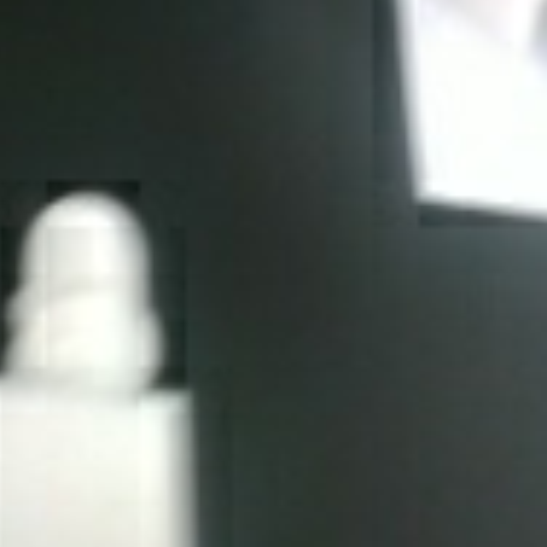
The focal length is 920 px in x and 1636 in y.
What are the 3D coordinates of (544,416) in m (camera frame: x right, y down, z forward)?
(0.050, 0.015, 0.181)

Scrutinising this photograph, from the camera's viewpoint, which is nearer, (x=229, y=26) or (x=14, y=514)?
(x=14, y=514)

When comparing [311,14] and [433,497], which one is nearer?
[433,497]

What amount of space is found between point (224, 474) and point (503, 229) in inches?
2.67

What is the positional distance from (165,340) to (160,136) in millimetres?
29

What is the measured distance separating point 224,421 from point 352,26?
6.7 cm

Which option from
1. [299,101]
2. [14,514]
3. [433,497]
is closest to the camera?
[14,514]

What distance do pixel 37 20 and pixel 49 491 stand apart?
0.292ft

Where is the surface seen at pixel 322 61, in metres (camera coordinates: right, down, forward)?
(0.010, -0.026, 0.205)

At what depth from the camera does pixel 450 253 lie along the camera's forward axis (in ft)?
0.629

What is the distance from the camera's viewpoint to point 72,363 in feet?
0.450

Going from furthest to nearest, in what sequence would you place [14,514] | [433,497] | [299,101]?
[299,101], [433,497], [14,514]

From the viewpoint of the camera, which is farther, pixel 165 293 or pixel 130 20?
pixel 130 20

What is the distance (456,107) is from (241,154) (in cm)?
4.8

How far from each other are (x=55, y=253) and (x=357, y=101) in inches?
3.13

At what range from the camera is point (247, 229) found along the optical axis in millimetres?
186

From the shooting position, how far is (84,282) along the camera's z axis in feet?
0.471

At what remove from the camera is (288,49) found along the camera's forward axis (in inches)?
8.07

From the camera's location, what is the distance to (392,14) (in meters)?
0.213

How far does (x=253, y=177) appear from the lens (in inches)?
7.52

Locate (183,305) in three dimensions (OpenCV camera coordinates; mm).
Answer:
(-17, 3, 177)

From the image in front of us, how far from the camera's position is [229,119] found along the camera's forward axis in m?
0.196

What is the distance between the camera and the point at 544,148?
20.5 centimetres
